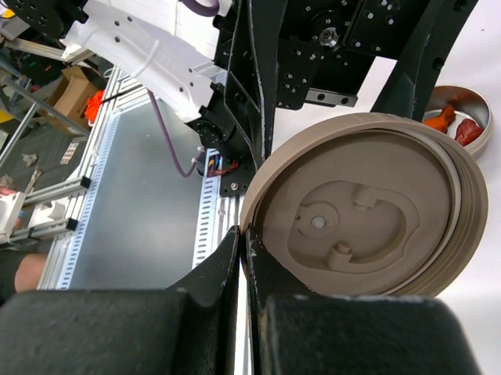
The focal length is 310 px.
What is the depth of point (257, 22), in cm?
16.6
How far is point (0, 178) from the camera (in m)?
3.165
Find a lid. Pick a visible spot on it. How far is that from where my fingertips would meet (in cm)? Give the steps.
Where the fingertips would meet: pixel (242, 231), depth: about 14.9 cm
Lid: pixel (368, 205), depth: about 14.7 cm
Forward = object depth - fingertip depth = 14.7 - 14.9 = -0.2 cm
Right of the fingertips: about 6.0 cm
Down from the fingertips: about -1.3 cm
Distance = sqrt(forward^2 + right^2 + down^2) = sqrt((-0.2)^2 + 6.0^2 + (-1.3)^2) = 6.1 cm
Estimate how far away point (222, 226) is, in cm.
54.5
